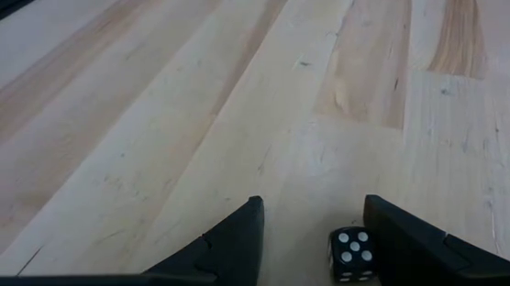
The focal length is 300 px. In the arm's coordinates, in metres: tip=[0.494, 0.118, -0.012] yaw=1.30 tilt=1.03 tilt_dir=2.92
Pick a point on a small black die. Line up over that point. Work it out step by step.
Small black die: at (351, 246)
Spot straight below the gripper: (320, 217)
Error right in the picture ≈ 0.008 m
Error up in the picture ≈ -0.015 m
Picture right, in the arm's axes = (cos(yaw), sin(yaw)) = (cos(1.30), sin(1.30)) = (0.267, 0.964)
Picture up, in the arm's axes = (-sin(yaw), cos(yaw)) = (-0.964, 0.267)
Move = error right · picture right + error up · picture up = 0.008 · (0.267, 0.964) + (-0.015) · (-0.964, 0.267) = (0.017, 0.004) m
Target = tip + move = (0.494, 0.118) + (0.017, 0.004) = (0.511, 0.122) m
Distance to move = √(0.017² + 0.004²) = 0.017 m
Lined up already (within 0.02 m)? 0.017 < 0.02, so yes
